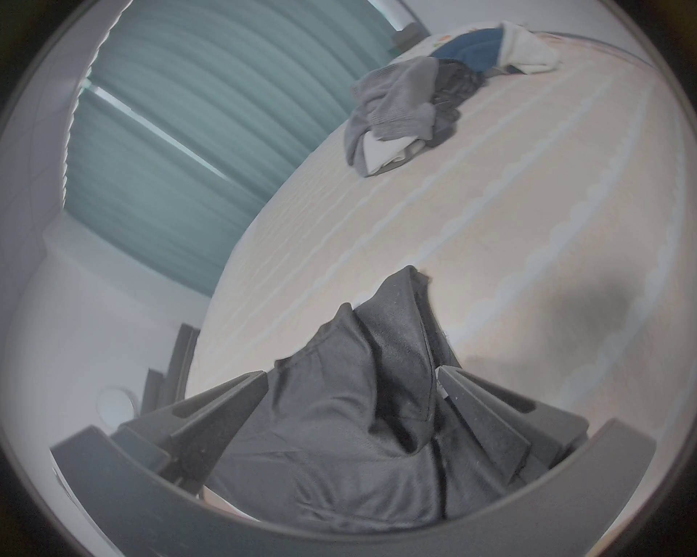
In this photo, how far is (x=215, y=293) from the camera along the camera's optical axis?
3.465 feet

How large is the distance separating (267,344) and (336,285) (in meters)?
0.169

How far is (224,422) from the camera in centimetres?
5.2

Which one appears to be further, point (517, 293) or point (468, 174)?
point (468, 174)

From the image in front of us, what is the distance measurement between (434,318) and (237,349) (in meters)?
0.424

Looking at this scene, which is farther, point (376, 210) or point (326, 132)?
point (326, 132)

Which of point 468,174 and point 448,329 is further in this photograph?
point 468,174

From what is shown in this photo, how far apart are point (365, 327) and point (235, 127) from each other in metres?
1.657

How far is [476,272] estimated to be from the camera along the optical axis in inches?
4.94

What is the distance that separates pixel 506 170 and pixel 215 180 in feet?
6.015

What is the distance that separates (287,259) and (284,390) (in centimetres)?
26.4

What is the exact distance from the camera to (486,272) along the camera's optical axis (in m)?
0.120

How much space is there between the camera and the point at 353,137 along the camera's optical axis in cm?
31.8

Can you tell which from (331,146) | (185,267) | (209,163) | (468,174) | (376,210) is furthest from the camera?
(185,267)

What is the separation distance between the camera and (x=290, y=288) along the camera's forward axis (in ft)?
1.038

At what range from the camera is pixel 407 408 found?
0.335ft

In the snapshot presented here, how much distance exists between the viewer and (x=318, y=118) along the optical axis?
1.098 m

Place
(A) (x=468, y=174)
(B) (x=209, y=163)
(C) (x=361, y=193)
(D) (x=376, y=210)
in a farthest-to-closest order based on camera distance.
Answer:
1. (B) (x=209, y=163)
2. (C) (x=361, y=193)
3. (D) (x=376, y=210)
4. (A) (x=468, y=174)

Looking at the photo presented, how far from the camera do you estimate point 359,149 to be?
0.313m

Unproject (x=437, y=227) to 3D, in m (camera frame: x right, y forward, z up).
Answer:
(0.086, 0.167, 0.050)

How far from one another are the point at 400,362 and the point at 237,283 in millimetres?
705

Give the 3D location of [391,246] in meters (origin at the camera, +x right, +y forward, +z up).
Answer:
(0.046, 0.198, 0.035)

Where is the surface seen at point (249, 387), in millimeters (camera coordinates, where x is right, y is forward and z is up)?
(-45, 72, -49)
